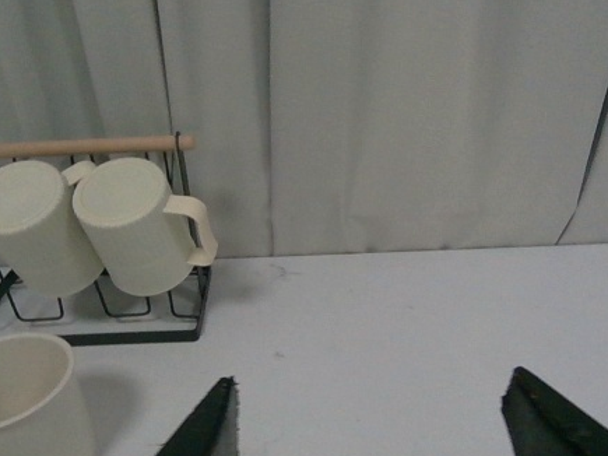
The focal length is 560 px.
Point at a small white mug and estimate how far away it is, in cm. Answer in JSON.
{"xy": [18, 206], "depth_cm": 42.7}
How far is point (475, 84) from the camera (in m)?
0.529
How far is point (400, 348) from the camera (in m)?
0.508
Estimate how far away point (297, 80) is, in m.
0.517
